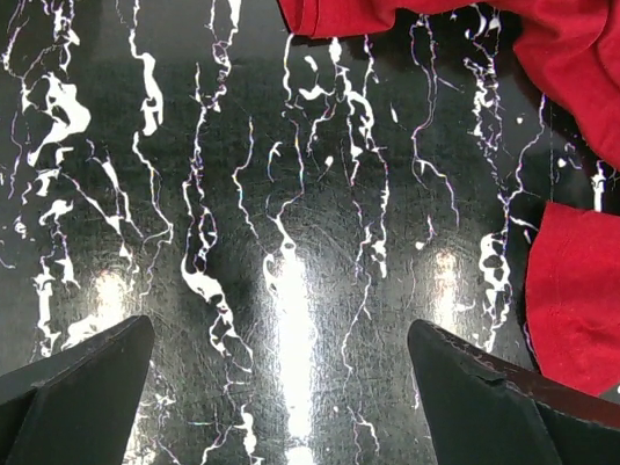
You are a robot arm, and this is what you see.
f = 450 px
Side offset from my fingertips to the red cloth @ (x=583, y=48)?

right: 22 cm

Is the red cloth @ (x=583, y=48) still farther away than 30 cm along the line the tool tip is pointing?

nope

